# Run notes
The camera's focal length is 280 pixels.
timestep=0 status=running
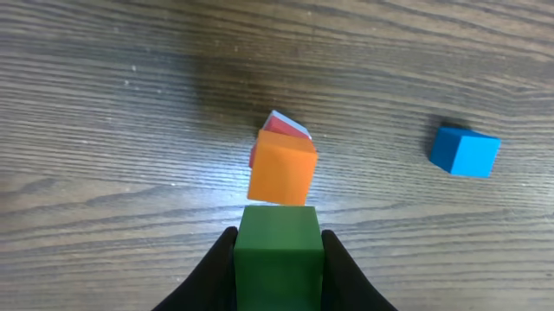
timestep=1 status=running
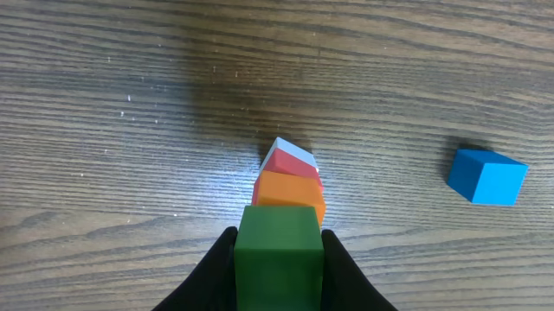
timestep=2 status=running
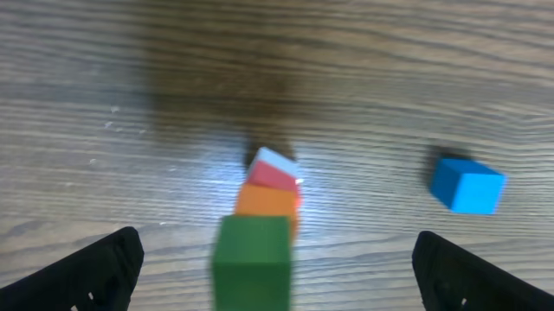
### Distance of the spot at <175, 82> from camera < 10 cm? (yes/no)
no

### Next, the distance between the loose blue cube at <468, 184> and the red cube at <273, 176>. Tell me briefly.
Just about 11.4 cm.

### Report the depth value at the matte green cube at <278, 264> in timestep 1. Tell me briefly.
I'd say 8.4 cm.

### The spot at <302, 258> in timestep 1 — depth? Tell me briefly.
Around 8.3 cm.

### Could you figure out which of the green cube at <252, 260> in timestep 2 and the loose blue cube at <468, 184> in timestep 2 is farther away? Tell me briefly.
The loose blue cube is the farther one.

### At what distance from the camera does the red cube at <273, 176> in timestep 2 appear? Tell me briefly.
That's 14.1 cm.

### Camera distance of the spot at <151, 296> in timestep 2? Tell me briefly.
I'd estimate 21.6 cm.

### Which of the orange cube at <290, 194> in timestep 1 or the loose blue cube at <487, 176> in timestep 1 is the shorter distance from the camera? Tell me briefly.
The orange cube, it seems.

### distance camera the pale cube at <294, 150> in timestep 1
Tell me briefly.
Approximately 16.8 cm.

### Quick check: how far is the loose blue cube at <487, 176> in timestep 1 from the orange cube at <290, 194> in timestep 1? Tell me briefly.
About 12.3 cm, straight-line.

